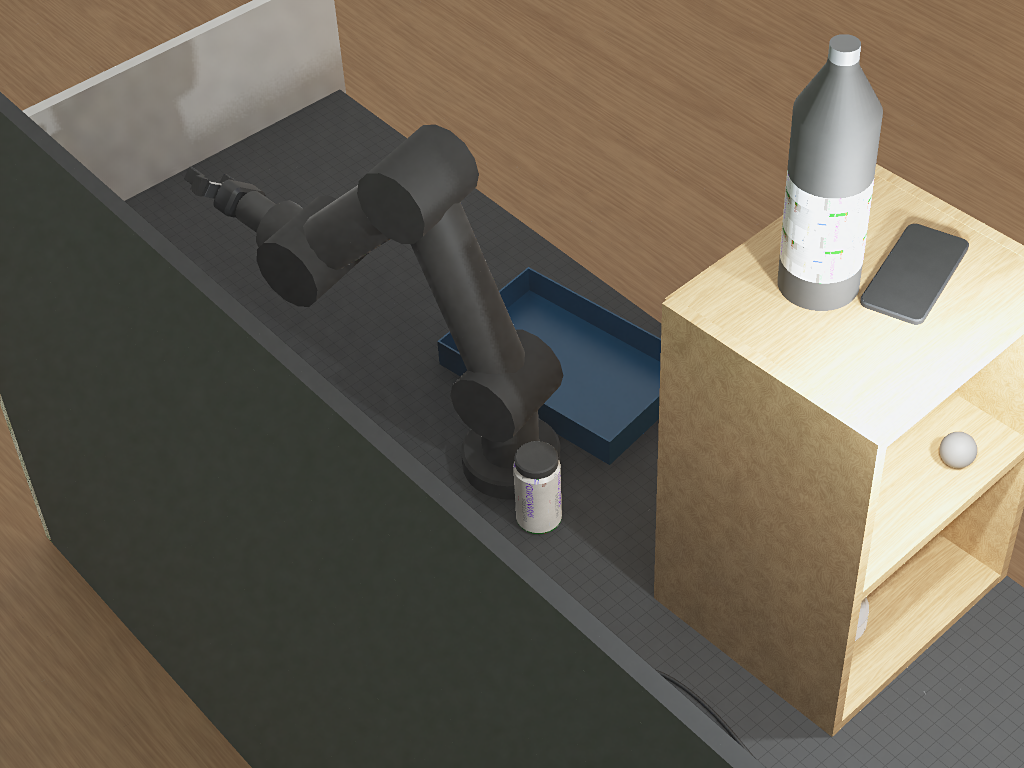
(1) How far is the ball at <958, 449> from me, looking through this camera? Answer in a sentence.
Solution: Looking through the camera, the ball at <958, 449> is about 2.05 meters away.
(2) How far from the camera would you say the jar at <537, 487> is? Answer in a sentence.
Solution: The range from the camera to the jar at <537, 487> is 2.31 meters.
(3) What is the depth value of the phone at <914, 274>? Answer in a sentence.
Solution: From the lens, the phone at <914, 274> is about 1.94 meters away.
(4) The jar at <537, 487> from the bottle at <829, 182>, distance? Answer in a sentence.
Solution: The 3D distance between the jar at <537, 487> and the bottle at <829, 182> comes to 0.68 meters.
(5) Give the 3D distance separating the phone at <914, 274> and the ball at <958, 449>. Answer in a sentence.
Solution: The real-world distance between the phone at <914, 274> and the ball at <958, 449> is approximately 0.24 meters.
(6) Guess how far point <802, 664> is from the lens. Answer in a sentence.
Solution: The camera is separated from point <802, 664> by 2.11 meters.
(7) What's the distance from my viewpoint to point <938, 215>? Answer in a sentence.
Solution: Point <938, 215> appears at a camera distance of 2.02 meters.
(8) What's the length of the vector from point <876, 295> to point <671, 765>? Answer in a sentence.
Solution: Point <876, 295> and point <671, 765> sit about 0.59 meters from each other.
